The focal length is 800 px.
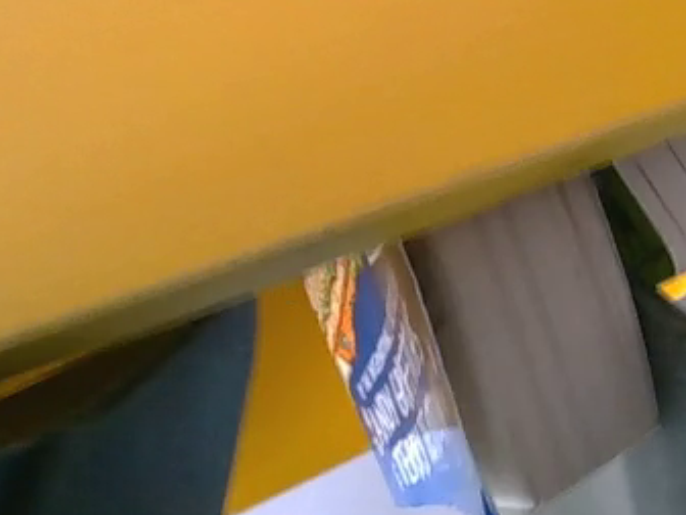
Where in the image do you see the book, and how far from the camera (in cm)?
(521, 364), 10.8 cm

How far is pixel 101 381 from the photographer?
9.7 centimetres

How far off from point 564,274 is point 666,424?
25 mm

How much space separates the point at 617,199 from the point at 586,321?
0.076 ft

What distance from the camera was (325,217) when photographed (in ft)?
0.289

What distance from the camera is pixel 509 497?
109mm

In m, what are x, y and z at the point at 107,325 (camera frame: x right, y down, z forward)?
(-0.025, 0.007, 0.090)

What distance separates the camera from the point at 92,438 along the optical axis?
0.085 metres

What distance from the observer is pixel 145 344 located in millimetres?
109

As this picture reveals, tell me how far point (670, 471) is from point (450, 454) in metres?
0.031

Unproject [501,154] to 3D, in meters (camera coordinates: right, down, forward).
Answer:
(0.019, -0.012, 0.092)

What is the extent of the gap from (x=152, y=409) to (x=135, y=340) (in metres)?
0.013

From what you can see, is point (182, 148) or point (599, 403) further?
point (599, 403)

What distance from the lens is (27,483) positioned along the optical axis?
7.2cm

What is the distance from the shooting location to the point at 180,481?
111 millimetres

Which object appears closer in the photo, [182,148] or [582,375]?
[182,148]

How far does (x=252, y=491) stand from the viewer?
0.406m
